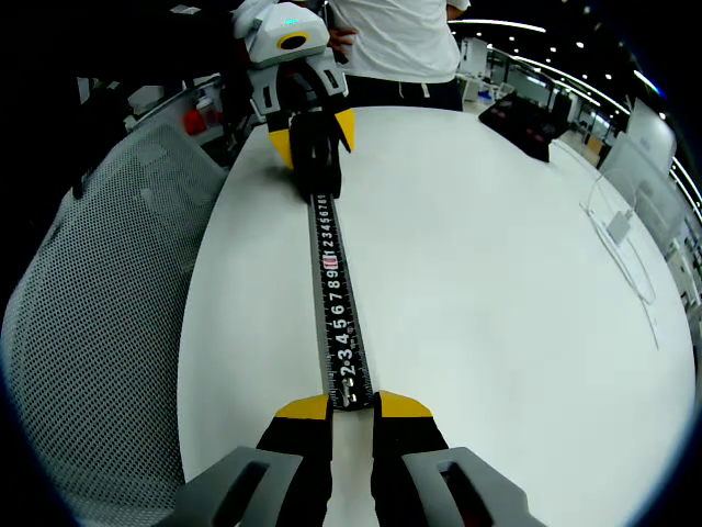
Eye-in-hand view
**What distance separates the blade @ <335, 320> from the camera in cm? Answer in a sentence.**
The range from the camera to the blade @ <335, 320> is 14.6 cm.

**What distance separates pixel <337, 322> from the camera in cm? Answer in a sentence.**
The range from the camera to pixel <337, 322> is 14.5 cm.

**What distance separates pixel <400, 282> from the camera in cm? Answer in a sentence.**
The range from the camera to pixel <400, 282> is 16.4 cm.

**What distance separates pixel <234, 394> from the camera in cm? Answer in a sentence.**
The range from the camera to pixel <234, 394> is 12.4 cm.

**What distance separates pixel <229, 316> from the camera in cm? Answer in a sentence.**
The range from the camera to pixel <229, 316> is 15.5 cm.

